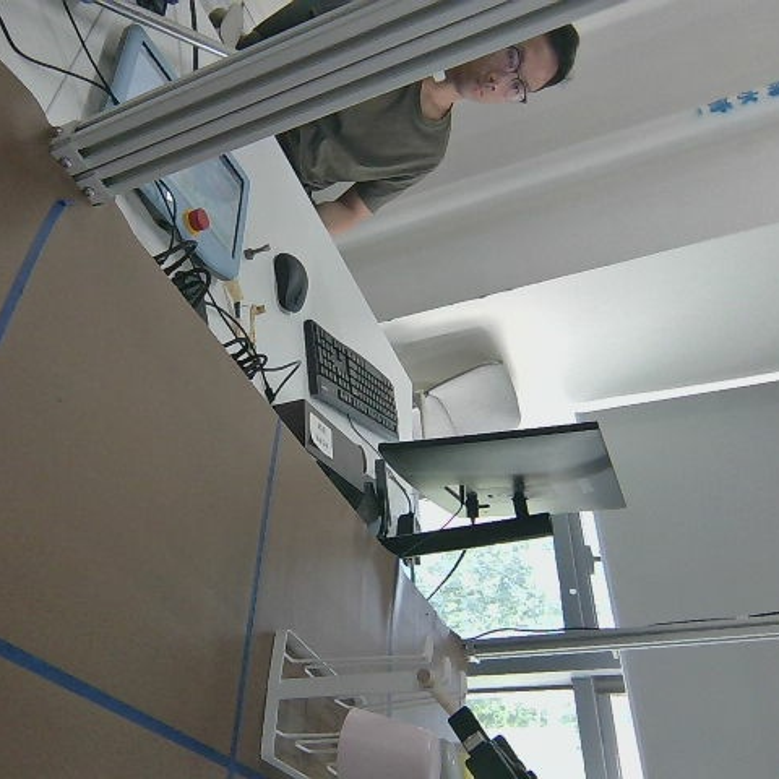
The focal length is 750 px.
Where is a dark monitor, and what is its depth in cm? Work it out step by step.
Location: (539, 469)
Opposite edges: (411, 485), (611, 464)
Apparent size = sqrt((611 - 411)**2 + (485 - 464)**2) = 201 px
True size ~ 31.4 cm
Depth = focal length * true size / apparent size = 750 * 31.4 / 201 = 117.2 cm
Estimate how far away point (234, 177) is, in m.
1.134
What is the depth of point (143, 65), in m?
0.965
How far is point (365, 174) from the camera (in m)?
1.873
